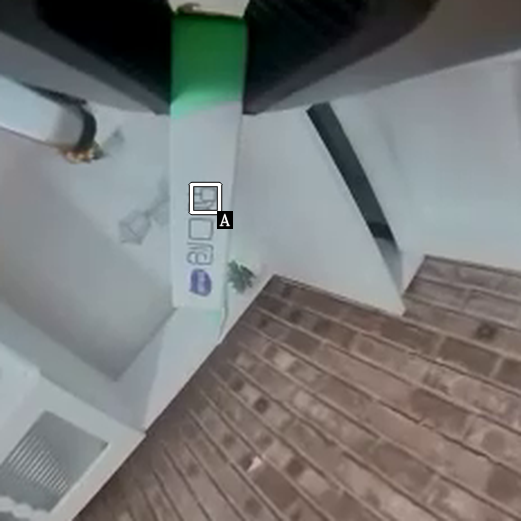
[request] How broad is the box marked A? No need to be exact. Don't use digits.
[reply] two centimetres
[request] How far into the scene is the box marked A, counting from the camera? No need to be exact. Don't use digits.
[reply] eleven centimetres
